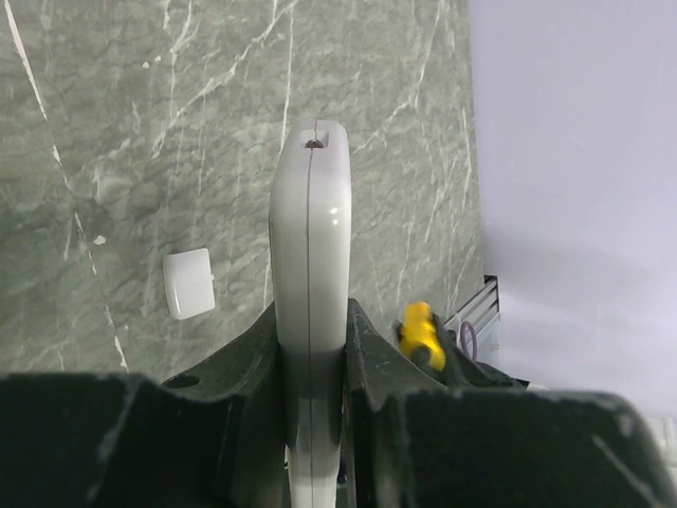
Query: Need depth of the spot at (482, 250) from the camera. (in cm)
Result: 72.7 centimeters
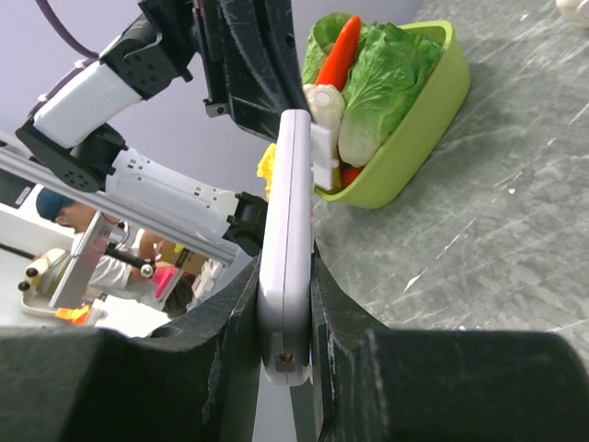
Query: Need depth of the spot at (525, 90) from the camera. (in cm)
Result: 39.3 centimeters
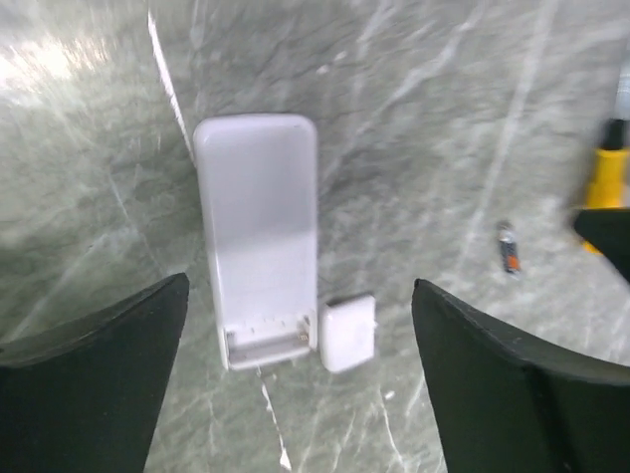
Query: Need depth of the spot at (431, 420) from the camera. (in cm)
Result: 31.6 centimeters
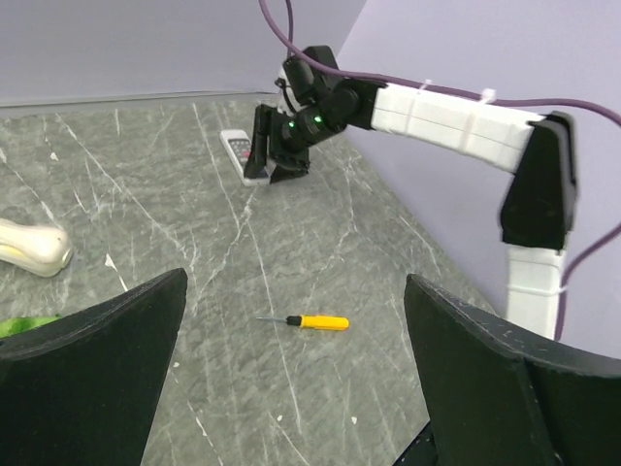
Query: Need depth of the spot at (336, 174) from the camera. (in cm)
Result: 81.5 centimeters
